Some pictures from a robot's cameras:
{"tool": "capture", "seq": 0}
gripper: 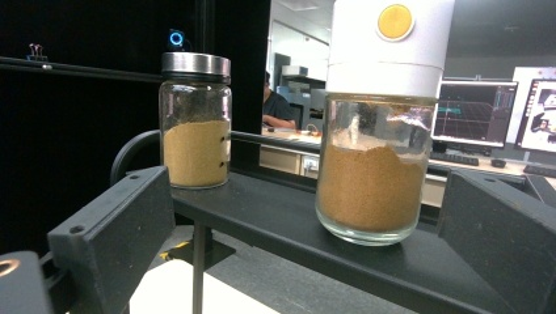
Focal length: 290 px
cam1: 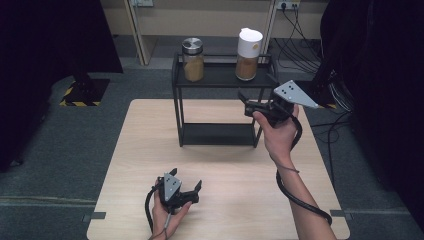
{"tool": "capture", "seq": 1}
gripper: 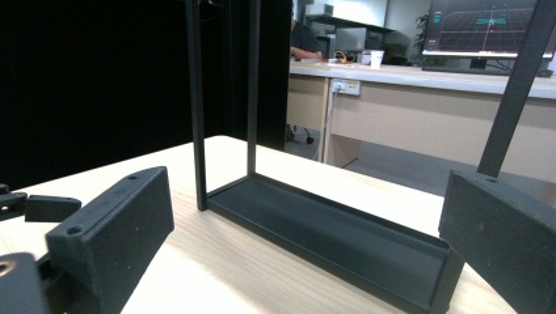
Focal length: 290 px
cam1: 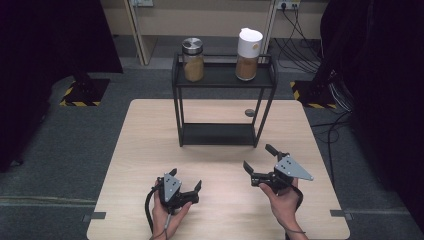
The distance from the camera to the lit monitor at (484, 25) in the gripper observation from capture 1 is 51.4 inches.
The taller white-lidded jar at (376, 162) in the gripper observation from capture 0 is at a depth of 5.6 inches.
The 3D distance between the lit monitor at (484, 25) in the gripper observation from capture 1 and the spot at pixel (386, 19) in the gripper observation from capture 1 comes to 136.2 inches.
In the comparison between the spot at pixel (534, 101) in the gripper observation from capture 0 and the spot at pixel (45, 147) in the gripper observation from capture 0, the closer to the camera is the spot at pixel (45, 147) in the gripper observation from capture 0.
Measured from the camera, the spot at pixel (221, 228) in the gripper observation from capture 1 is 11.0 inches away.
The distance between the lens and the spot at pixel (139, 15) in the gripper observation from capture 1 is 44.3 inches.
